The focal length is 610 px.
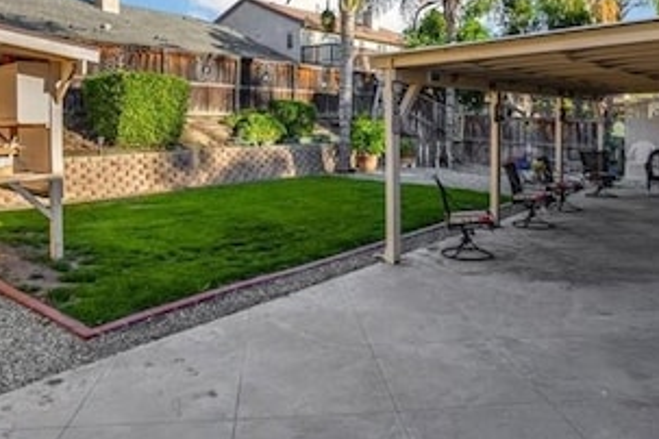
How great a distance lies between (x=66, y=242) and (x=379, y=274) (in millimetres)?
4334

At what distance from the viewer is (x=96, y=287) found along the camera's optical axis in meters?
6.14

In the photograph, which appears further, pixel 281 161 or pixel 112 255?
pixel 281 161

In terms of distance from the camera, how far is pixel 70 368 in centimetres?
435

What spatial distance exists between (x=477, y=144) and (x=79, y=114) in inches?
497

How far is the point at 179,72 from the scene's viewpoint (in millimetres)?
18691

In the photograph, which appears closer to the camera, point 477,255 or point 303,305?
point 303,305

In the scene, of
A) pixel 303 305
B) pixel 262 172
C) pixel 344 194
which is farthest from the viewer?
pixel 262 172

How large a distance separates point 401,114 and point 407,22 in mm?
12145

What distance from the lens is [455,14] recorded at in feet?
57.8

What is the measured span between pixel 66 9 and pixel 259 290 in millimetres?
17941

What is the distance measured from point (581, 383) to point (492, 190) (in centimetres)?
657

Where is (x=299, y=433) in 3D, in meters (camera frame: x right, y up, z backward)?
(-0.17, -1.13, -3.48)

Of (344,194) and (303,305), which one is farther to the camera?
(344,194)

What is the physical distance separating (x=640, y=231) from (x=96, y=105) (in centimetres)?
1186

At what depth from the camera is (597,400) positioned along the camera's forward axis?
3.92m

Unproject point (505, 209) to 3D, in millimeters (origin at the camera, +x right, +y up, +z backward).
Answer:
(3308, 248, -11823)

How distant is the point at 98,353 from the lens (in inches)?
183

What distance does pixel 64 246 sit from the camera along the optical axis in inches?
310

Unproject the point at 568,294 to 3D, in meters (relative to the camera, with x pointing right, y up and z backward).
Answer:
(2.33, -0.69, -6.26)

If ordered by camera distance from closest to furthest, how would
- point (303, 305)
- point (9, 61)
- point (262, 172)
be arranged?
point (303, 305) < point (9, 61) < point (262, 172)

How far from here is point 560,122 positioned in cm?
1367

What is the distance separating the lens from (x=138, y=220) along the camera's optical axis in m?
10.0
